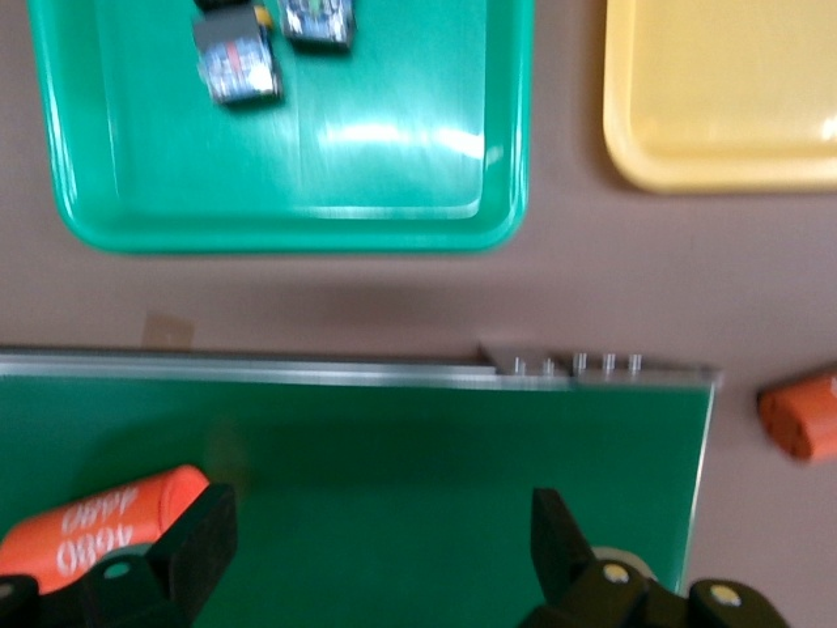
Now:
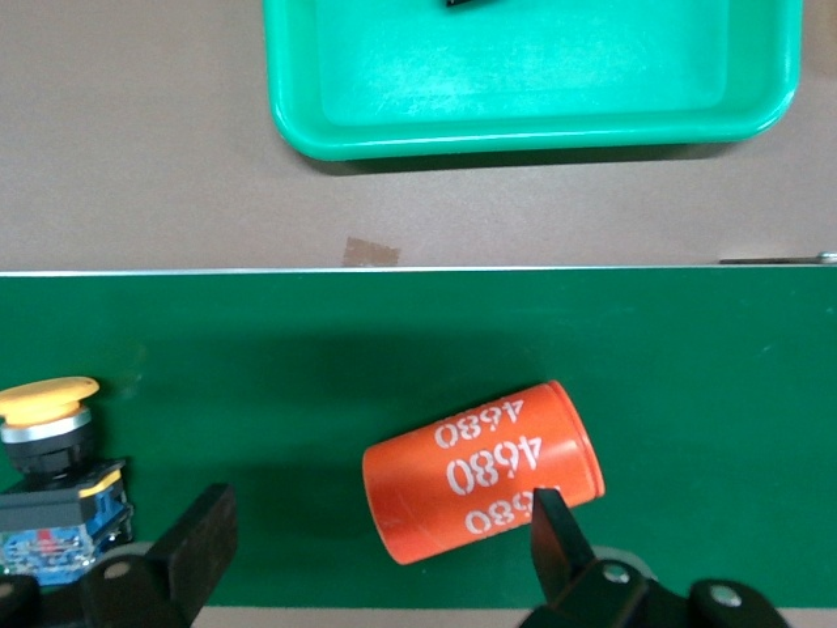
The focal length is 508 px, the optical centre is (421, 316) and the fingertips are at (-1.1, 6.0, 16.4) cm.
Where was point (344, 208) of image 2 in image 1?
[143, 286]
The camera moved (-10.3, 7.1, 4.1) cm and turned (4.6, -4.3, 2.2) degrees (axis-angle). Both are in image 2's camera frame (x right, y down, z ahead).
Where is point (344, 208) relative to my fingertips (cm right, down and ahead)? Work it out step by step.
Same point in image 1: (143, 286)
Lens distortion: small
With the camera's turn undone = (143, 286) rotated by (-4.6, 4.3, -2.2) degrees = (191, 337)
Disparity in x = 191 - 344 = -153 px
Pixels from centre = 191 - 421 = -230 px
Depth = (focal length * move right - pixels from centre * move ahead) / disparity = (508 * (-10.3) - (-230) * 4.1) / (-153) = (-5232.4 - (-943)) / (-153) = -4289.4 / (-153) = 28.0 cm
Right of the camera = (x - centre x) * depth / focal length = (344 - 421) * 28.0 / 508 = -4.2 cm
Down from the camera = (y - centre y) * depth / focal length = (208 - 316) * 28.0 / 508 = -6.0 cm
Offset = (right, down, depth) - fingertips = (-4.2, -6.0, 28.0) - (-1.1, 6.0, 16.4) = (-3.1, -12.0, 11.6) cm
Between the fingers? no
